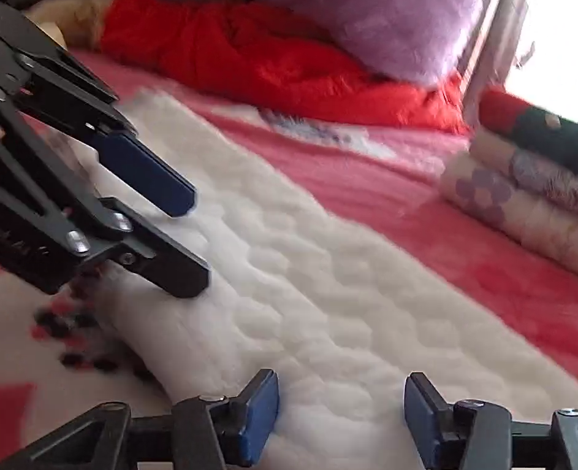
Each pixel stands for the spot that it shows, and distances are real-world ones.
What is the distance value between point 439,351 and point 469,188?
0.280 meters

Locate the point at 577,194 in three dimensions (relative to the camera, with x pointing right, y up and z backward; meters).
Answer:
(0.251, 0.040, -0.342)

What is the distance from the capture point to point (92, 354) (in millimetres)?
178

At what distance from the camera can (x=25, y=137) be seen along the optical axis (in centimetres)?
12.7

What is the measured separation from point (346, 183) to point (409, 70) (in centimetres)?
36.9

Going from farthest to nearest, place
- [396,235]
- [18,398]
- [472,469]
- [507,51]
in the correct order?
[507,51], [396,235], [18,398], [472,469]

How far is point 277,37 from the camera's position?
61.0cm

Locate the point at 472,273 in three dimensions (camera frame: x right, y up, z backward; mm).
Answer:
(129, -26, -303)

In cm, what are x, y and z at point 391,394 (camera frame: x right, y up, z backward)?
(3.4, -5.4, -14.4)

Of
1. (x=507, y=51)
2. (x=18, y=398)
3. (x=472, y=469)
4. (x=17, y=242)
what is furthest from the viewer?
(x=507, y=51)

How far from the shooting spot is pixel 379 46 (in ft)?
2.010

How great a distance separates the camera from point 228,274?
18.7cm

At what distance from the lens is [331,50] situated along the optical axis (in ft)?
2.022

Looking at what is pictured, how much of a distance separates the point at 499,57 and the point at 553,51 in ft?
4.001

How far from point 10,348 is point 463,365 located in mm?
188

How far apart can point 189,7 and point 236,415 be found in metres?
0.710

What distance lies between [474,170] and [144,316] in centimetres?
34.4

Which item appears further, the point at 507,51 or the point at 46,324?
the point at 507,51

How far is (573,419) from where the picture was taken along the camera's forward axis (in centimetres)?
7.2

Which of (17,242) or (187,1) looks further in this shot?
(187,1)

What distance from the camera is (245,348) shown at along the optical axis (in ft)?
0.506

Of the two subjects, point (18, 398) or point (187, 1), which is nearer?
point (18, 398)

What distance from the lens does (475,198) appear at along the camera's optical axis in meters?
0.403
